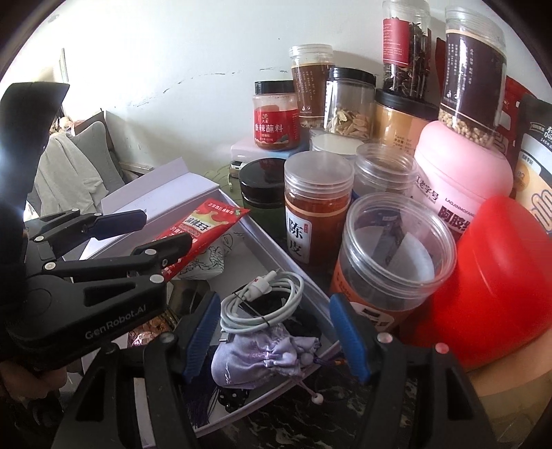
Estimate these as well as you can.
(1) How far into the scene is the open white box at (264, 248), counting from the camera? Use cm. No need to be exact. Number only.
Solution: 22
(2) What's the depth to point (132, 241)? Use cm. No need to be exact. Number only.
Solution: 22
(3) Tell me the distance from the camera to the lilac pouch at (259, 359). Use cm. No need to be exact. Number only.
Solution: 11
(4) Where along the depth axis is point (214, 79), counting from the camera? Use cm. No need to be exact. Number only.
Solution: 33
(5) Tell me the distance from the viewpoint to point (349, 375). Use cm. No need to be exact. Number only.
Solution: 16
